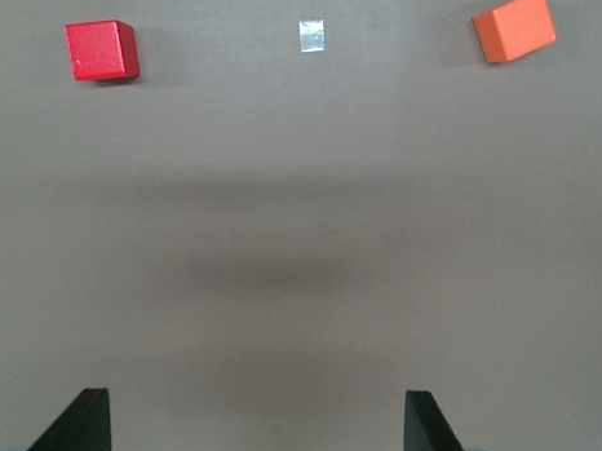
<question>If you flipped this picture across its vertical axis, on which side of the red block at (101, 45) would the orange cube at (514, 29) be: right or left?</question>
<answer>left</answer>
<question>Drawing a vertical line through the red block at (101, 45), how many of the orange cube at (514, 29) and the red block at (101, 45) lie strictly to its right in the picture: one or none?</question>
<answer>one</answer>
